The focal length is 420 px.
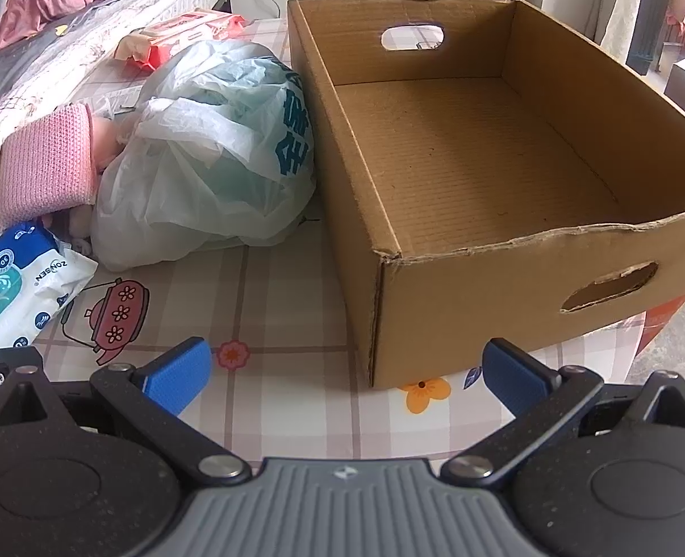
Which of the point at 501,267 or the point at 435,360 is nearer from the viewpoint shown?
the point at 501,267

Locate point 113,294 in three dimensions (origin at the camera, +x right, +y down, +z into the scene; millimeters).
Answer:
(-174, 15, 291)

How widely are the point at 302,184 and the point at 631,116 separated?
0.294 m

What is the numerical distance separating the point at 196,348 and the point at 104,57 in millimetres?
733

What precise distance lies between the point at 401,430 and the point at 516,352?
146 millimetres

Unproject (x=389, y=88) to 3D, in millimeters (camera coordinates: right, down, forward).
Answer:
(56, -224, 467)

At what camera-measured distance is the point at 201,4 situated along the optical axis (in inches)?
49.42

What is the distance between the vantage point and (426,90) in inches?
18.32

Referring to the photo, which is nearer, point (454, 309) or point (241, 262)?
point (454, 309)

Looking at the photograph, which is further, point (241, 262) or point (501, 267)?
point (241, 262)

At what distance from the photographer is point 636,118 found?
287mm

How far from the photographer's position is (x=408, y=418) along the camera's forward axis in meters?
0.244

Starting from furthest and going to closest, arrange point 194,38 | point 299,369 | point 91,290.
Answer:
point 194,38 > point 91,290 > point 299,369

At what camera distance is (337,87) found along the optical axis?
0.469 metres

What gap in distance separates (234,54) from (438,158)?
21.0cm

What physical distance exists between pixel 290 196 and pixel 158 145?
10.3cm

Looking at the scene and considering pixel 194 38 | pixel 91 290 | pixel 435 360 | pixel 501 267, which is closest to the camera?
pixel 501 267

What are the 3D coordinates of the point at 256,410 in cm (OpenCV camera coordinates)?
(-5.1, 7.9, 24.2)

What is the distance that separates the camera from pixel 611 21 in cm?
120.4

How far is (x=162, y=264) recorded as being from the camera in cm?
30.8

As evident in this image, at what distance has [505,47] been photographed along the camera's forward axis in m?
0.458

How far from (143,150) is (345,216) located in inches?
6.42

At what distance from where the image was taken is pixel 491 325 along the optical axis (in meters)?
0.206
